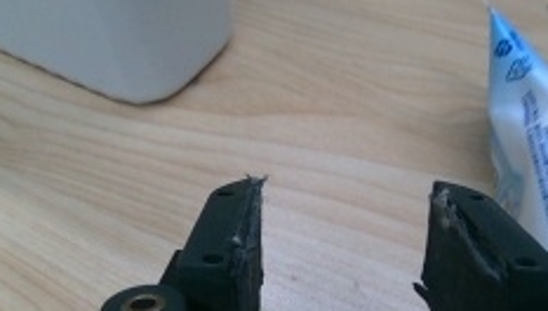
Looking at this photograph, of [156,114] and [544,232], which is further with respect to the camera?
[156,114]

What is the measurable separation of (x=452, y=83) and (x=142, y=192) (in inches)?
5.48

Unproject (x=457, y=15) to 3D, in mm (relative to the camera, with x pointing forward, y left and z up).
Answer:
(258, -92, 70)

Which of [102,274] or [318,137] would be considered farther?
[318,137]

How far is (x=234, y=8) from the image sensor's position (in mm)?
264

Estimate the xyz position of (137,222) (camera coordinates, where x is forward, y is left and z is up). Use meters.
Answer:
(0.181, 0.048, -0.024)

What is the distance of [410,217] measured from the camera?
0.586 ft

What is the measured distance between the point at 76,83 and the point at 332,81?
111 mm

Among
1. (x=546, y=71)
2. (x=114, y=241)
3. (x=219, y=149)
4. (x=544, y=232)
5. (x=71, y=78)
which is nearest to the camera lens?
(x=544, y=232)

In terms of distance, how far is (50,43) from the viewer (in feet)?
0.693

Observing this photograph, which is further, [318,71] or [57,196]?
[318,71]

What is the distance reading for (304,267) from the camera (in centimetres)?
16.7

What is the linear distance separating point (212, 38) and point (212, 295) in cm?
16.8

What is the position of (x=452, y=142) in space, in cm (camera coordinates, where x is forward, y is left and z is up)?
(20.2, -7.2, 0.5)

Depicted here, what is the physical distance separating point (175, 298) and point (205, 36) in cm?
16.6

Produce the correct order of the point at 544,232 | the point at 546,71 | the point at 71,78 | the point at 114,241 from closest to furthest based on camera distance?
the point at 544,232
the point at 546,71
the point at 114,241
the point at 71,78

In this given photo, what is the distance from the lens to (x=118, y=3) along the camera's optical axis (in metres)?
0.182

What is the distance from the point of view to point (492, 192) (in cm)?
18.6

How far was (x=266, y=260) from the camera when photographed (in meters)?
0.169

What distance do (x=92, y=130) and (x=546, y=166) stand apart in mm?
166

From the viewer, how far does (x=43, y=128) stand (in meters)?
0.213

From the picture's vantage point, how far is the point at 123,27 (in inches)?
7.41

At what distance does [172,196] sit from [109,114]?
0.053m
